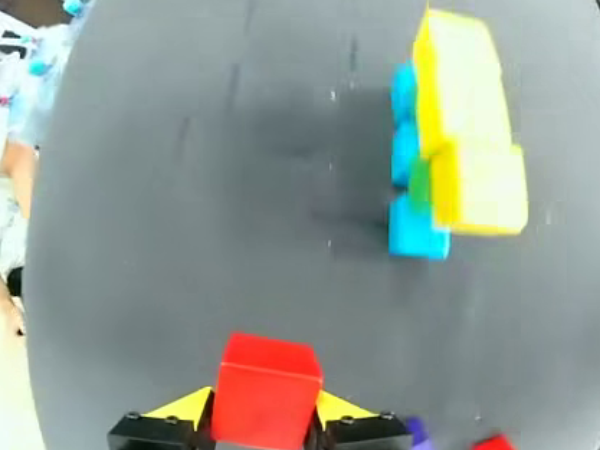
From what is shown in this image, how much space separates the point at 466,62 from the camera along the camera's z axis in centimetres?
9.9

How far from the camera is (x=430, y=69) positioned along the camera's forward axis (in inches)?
4.14

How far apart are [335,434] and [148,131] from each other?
23.2 cm

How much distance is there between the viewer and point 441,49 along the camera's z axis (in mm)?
101

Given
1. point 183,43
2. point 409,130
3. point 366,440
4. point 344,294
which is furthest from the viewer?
point 183,43

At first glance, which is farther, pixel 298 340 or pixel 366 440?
pixel 298 340

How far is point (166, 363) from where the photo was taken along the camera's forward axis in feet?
0.638

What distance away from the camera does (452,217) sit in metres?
0.102

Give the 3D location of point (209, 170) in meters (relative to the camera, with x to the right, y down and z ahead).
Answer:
(-0.061, -0.039, 0.201)

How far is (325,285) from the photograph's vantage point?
0.613 ft

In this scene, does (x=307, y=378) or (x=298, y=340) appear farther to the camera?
(x=298, y=340)

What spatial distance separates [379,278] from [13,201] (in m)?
0.645

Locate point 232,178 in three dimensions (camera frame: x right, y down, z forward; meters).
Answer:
(-0.044, -0.032, 0.198)

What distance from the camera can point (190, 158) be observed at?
0.203 metres

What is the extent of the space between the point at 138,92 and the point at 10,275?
64.6 centimetres

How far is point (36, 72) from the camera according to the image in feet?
2.069

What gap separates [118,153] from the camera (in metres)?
0.211

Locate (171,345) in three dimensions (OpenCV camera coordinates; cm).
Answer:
(-9.3, 8.7, 19.5)

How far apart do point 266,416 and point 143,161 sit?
7.97 inches

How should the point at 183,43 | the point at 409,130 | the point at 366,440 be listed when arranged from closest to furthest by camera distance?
the point at 366,440 < the point at 409,130 < the point at 183,43

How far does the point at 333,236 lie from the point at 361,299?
0.044 meters

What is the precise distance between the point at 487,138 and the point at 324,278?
12.7cm
